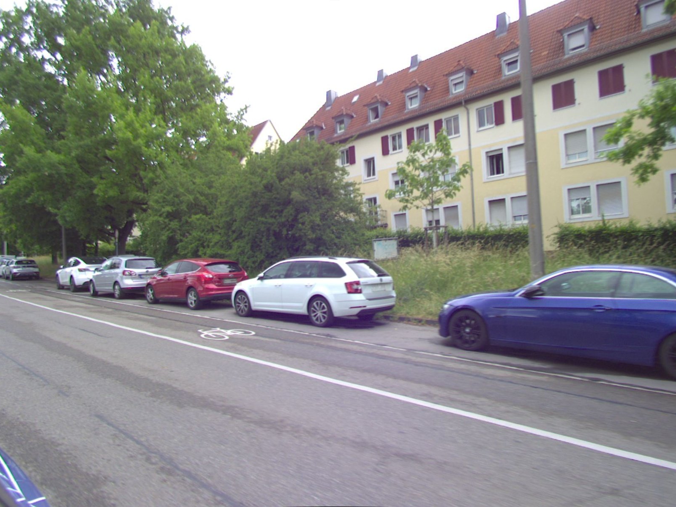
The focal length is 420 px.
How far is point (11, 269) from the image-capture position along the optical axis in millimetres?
30876

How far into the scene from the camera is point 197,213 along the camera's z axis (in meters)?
20.1

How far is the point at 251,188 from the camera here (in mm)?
15449

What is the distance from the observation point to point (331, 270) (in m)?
8.85

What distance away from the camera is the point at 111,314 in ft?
36.7

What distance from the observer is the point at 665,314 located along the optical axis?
4.98 meters

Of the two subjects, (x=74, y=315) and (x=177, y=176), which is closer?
(x=74, y=315)

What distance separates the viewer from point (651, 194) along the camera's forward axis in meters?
19.3

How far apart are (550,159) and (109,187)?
23.6m

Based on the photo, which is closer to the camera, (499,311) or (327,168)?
(499,311)

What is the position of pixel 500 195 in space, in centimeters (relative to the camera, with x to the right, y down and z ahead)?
(922, -319, 2401)

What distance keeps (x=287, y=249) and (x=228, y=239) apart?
2.79 meters

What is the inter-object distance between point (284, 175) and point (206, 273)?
532 centimetres

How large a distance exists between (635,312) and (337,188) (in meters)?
12.5

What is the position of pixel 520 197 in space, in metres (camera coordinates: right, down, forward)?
(10.15, -3.02, 23.47)

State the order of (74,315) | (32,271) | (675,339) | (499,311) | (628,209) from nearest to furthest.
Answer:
(675,339), (499,311), (74,315), (628,209), (32,271)

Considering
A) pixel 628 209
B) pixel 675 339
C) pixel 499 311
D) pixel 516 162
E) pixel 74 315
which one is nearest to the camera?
pixel 675 339

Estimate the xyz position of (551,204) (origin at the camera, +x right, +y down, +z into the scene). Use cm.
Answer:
(1125, -250, 2222)

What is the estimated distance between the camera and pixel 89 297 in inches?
641

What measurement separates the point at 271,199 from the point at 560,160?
15.6 m

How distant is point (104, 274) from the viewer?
16.5 m

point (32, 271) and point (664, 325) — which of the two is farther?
point (32, 271)

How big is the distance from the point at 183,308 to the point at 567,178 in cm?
1955
